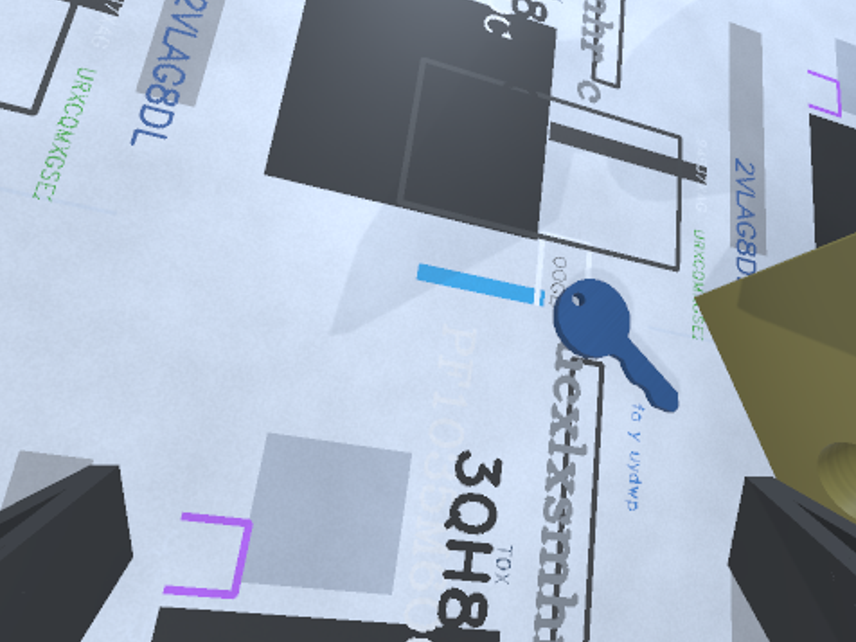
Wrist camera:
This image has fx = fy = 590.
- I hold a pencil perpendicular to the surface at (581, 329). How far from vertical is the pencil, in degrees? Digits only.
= 0
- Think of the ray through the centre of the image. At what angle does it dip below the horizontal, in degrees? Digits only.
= 71
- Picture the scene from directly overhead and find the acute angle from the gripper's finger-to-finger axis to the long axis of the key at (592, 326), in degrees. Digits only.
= 36
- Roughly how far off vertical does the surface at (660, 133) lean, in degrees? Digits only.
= 90
